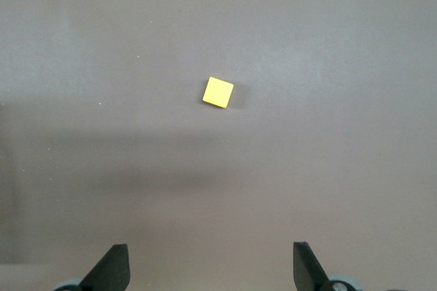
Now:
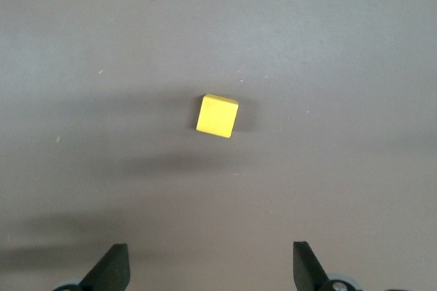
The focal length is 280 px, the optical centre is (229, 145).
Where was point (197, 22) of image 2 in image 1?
[210, 27]
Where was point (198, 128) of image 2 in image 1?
[204, 99]
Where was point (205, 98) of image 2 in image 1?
[210, 79]
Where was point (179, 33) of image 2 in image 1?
[197, 33]
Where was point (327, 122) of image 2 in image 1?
[297, 106]
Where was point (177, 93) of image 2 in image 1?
[191, 75]
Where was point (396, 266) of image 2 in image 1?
[347, 229]
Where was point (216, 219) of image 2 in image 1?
[210, 175]
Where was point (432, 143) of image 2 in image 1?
[374, 130]
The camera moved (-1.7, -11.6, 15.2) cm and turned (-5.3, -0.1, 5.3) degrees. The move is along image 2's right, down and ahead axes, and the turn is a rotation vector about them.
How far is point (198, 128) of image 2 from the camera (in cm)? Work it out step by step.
Same point in image 1: (204, 99)
Lens distortion: small
Corrected for the turn = (204, 99) rotated by (5.3, 0.1, -5.3) degrees = (199, 75)
Parallax in y = 75 - 128 = -53 px
Pixels from centre = 75 - 145 = -70 px
Depth = (focal length * move down - pixels from centre * move ahead) / parallax = (280 * (-11.6) - (-70) * 15.2) / (-53) = (-3248 - (-1064)) / (-53) = -2184 / (-53) = 41.2 cm
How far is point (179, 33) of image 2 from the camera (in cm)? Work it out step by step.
Same point in image 1: (197, 33)
Lens distortion: small
Corrected for the turn = (197, 33) rotated by (5.3, 0.1, -5.3) degrees = (184, 5)
Parallax in y = 5 - 33 = -28 px
Pixels from centre = 5 - 145 = -140 px
Depth = (focal length * move down - pixels from centre * move ahead) / parallax = (280 * (-11.6) - (-140) * 15.2) / (-28) = (-3248 - (-2128)) / (-28) = -1120 / (-28) = 40.0 cm
